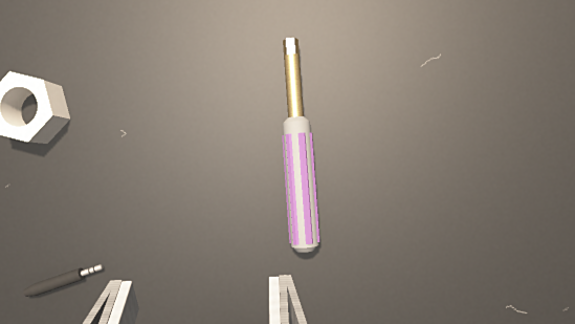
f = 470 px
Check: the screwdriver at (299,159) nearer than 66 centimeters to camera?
Yes.
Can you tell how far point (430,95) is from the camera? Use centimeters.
28.2 centimeters.
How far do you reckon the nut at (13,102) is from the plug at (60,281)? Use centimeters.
11.7 centimeters.
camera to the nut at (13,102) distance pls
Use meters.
0.292 meters.
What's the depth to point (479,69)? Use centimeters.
28.1 centimeters.
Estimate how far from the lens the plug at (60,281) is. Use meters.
0.289 meters.
